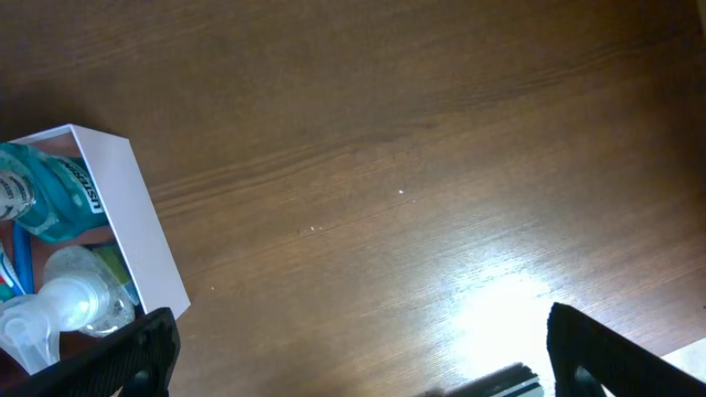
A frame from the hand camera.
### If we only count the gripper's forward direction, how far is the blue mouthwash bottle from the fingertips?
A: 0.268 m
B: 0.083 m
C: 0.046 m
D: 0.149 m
D

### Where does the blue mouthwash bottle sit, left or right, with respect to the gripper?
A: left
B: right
A

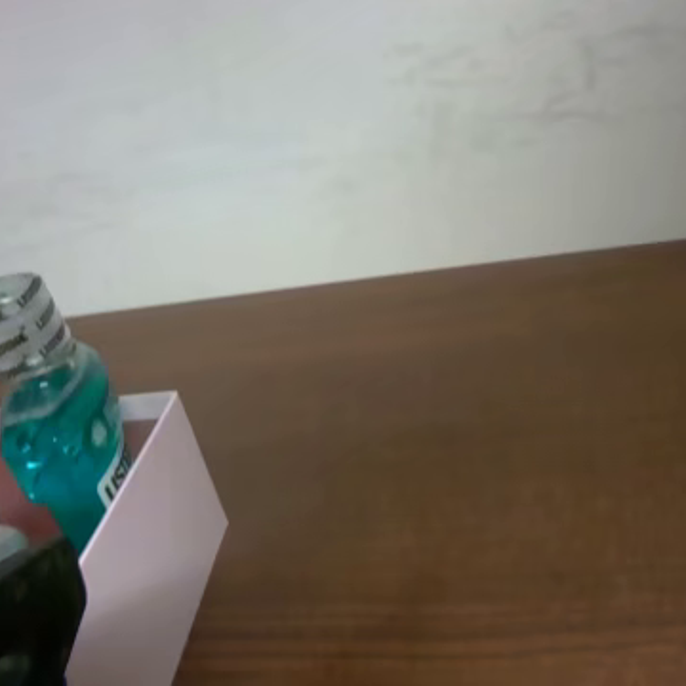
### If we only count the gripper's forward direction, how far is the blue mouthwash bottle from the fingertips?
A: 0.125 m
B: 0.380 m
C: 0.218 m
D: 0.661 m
A

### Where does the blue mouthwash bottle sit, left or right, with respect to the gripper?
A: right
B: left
B

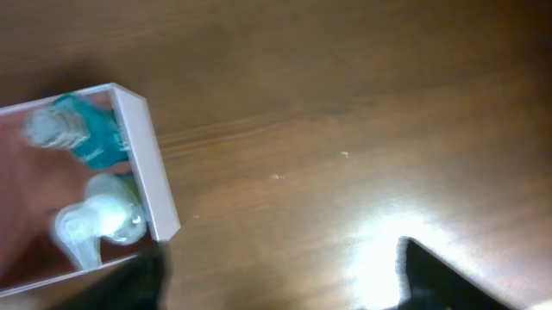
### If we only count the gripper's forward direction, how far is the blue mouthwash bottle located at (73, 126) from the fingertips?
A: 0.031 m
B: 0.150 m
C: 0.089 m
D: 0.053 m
B

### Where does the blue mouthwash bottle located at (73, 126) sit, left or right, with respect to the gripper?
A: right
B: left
B

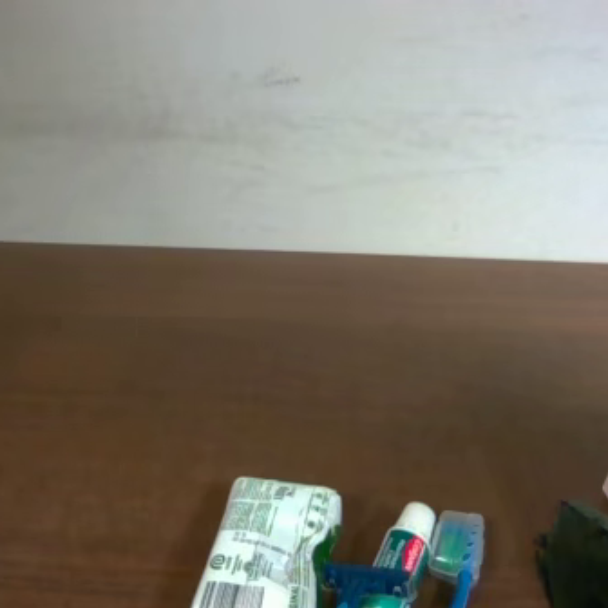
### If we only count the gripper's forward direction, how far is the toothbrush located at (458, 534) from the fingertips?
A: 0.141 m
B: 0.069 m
A

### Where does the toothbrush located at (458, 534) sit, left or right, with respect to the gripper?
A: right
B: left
A

